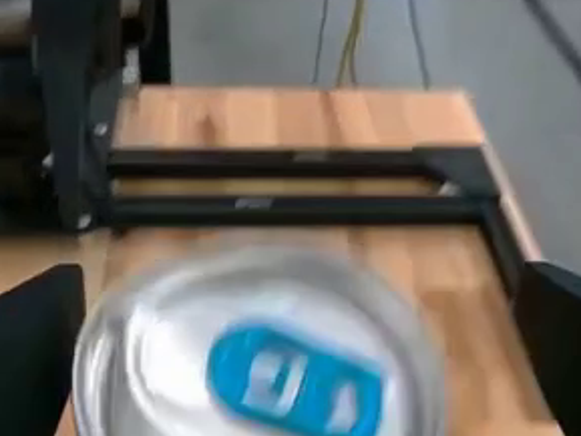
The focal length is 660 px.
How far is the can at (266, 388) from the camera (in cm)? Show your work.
True size ~ 5.1 cm
Edges: (73, 388), (443, 388)
Size in the image = 443 - 73 = 370 px
Depth = focal length * true size / size in the image = 660 * 5.1 / 370 = 9.1 cm
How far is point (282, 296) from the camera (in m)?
0.102
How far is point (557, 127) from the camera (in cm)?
199.7
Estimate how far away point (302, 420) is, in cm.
8.6
